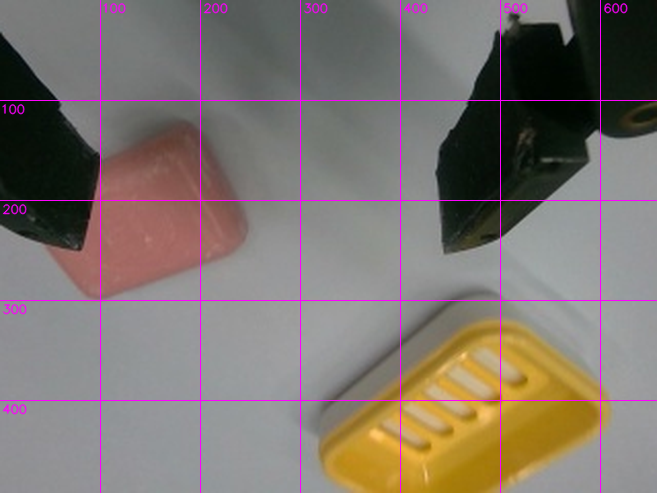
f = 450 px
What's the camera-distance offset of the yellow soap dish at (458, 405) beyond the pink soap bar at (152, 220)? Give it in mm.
roughly 73 mm
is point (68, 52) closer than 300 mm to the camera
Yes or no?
yes
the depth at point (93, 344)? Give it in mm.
roughly 240 mm
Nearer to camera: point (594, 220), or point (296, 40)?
point (296, 40)
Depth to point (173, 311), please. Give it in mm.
roughly 228 mm
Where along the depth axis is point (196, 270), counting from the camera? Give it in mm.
roughly 216 mm
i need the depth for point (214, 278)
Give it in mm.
roughly 218 mm
